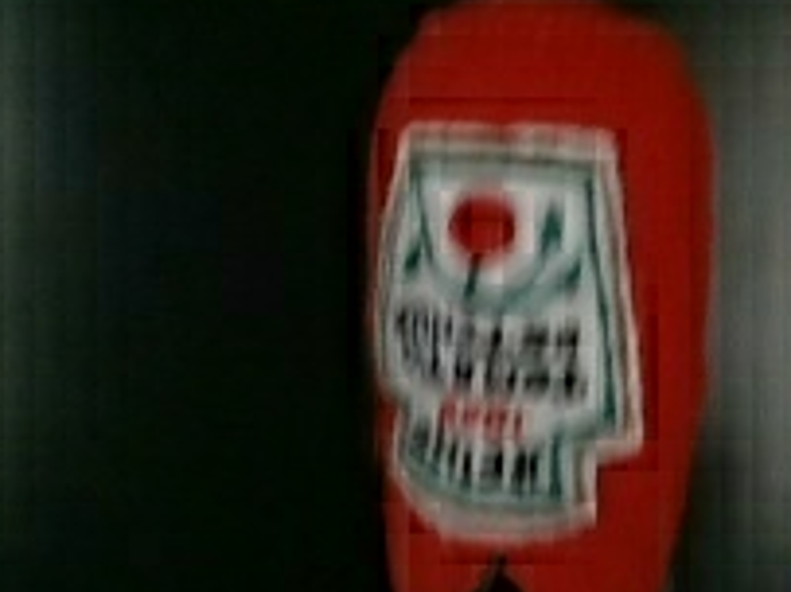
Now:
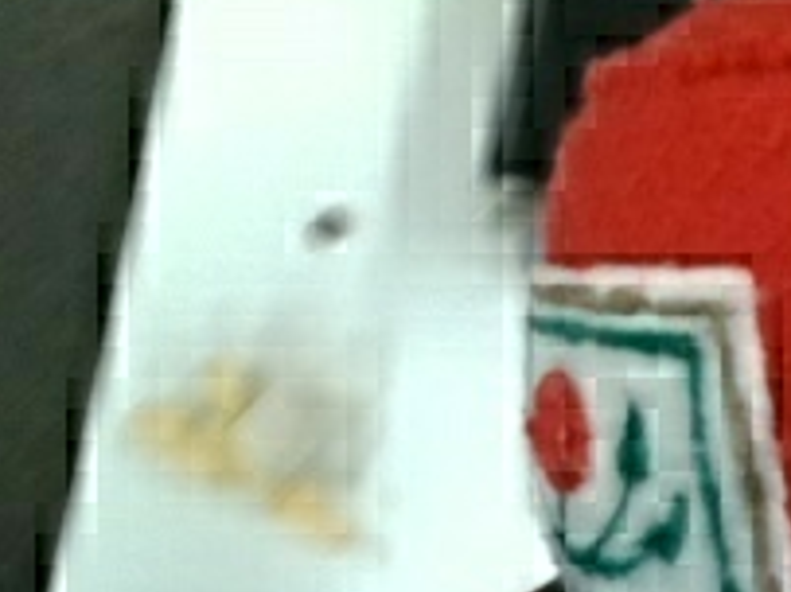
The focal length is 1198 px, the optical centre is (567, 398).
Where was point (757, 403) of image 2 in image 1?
moved
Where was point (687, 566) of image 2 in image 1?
moved
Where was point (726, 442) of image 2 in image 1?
moved
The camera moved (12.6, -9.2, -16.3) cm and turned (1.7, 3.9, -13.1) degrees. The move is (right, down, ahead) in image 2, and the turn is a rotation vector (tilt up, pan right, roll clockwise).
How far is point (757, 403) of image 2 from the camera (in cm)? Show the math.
Same point in image 1: it moved, so can't triangulate
Depth by eye ≈ 11.8 cm
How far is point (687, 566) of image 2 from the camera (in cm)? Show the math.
Same point in image 1: it moved, so can't triangulate
Depth by eye ≈ 12.5 cm
